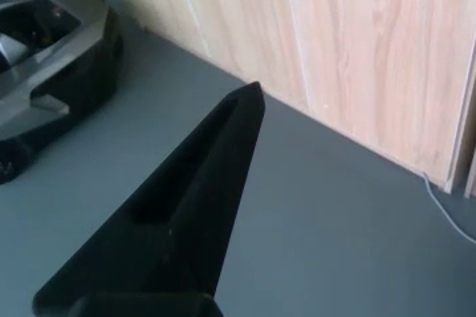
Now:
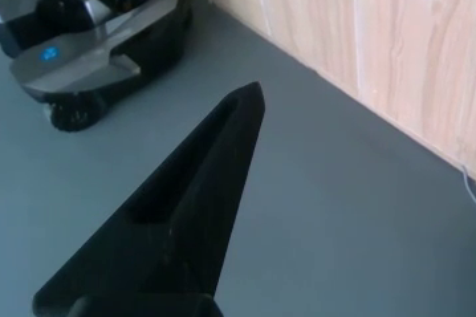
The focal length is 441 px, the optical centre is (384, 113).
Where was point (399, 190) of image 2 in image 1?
[362, 204]
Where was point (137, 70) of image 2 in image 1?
[65, 110]
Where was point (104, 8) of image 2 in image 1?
[19, 46]
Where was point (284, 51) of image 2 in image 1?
[227, 71]
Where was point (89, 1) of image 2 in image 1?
[0, 40]
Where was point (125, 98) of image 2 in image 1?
[55, 141]
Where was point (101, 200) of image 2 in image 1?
[37, 258]
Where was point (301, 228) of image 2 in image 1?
[263, 258]
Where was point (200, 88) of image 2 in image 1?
[140, 120]
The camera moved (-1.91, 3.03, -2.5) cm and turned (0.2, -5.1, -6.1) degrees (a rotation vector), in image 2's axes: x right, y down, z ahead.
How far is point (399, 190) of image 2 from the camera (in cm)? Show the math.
Match in image 1: (362, 204)
Lens distortion: small
With the camera's turn undone = (362, 204) rotated by (-0.2, 5.1, 6.1) degrees = (392, 205)
Shift in y = 205 − 190 = 15 px
Pixels from centre = 205 − 113 = 92 px
Depth = (focal length × move down − pixels from centre × move ahead) ÷ shift = (441 × 3.03 − 92 × (-2.5)) ÷ 15 = (1336.23 − (-230)) ÷ 15 = 1566.23 ÷ 15 = 104.4 cm
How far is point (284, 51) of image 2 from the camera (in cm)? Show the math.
Match in image 1: (227, 71)
Lens distortion: small
With the camera's turn undone = (227, 71) rotated by (-0.2, 5.1, 6.1) degrees = (275, 60)
Shift in x = 275 − 284 = -9 px, too small to triangulate
Estimated depth ≈ 130.2 cm
